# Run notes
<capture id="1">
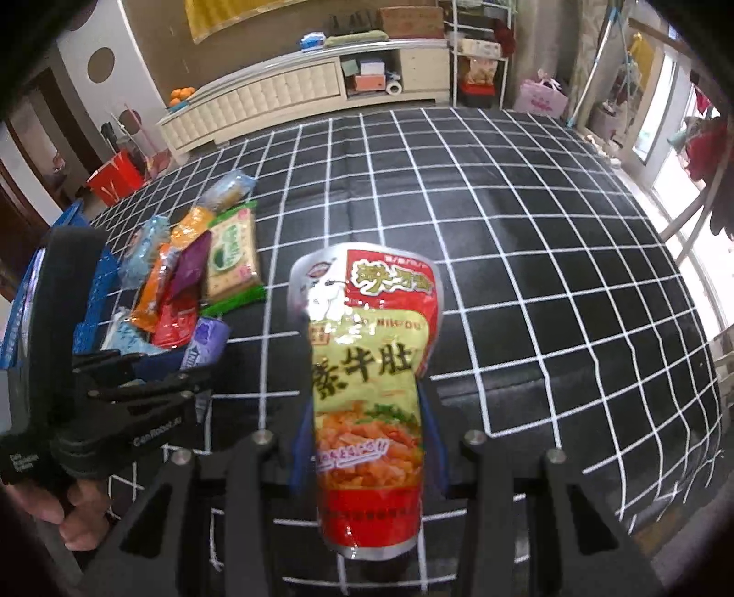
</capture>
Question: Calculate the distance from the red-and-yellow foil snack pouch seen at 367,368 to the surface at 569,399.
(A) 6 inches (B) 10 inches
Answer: (A) 6 inches

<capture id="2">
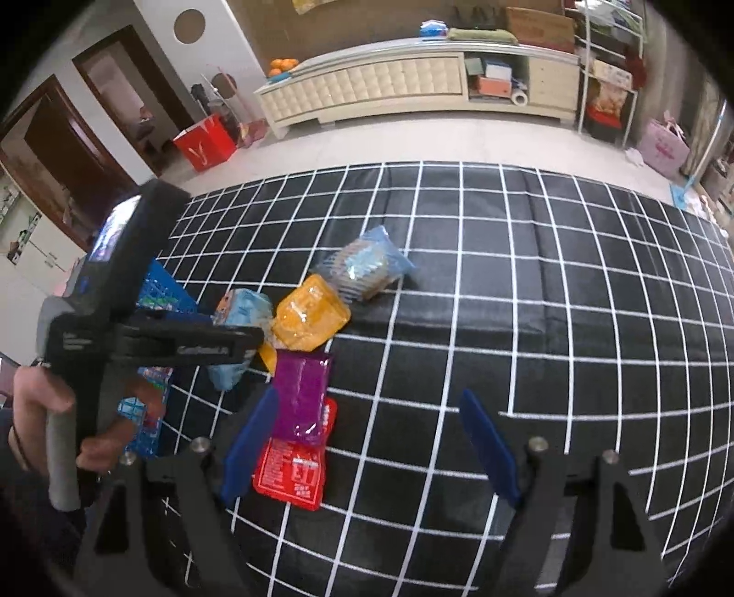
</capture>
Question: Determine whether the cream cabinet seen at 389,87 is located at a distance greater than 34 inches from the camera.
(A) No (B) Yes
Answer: (B) Yes

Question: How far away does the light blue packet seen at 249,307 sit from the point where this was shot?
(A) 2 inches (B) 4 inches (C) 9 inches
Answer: (C) 9 inches

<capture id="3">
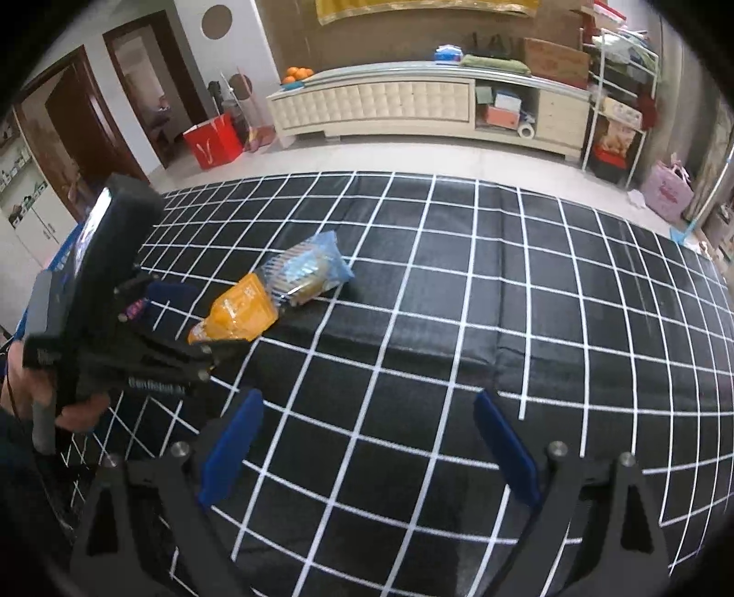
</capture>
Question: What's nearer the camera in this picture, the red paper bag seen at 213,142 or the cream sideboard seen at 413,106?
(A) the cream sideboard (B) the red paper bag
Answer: (A) the cream sideboard

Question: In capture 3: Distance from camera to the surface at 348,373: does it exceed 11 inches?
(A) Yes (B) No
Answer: (B) No

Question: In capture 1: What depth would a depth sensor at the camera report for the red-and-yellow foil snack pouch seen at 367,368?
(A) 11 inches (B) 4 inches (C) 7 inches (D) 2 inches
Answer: (B) 4 inches

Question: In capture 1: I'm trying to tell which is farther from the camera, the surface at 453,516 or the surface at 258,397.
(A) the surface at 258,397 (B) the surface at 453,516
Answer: (A) the surface at 258,397

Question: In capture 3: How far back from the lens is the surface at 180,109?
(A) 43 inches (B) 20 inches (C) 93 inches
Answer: (C) 93 inches

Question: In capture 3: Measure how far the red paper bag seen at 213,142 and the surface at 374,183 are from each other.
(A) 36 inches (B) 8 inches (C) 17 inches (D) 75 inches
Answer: (D) 75 inches

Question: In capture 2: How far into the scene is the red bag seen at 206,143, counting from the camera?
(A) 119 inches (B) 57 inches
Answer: (B) 57 inches

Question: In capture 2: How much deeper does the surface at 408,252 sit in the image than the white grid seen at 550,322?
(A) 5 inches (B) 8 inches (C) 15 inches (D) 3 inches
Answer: (D) 3 inches

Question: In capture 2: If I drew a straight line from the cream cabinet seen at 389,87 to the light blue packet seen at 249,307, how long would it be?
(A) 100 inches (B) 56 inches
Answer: (B) 56 inches

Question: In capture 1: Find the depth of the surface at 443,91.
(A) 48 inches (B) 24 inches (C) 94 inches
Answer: (A) 48 inches

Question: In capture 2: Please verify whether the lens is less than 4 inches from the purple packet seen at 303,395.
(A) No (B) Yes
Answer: (A) No

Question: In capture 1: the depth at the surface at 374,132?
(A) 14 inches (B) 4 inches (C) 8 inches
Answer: (A) 14 inches

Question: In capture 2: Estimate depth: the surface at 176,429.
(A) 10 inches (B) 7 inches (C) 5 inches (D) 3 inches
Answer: (A) 10 inches

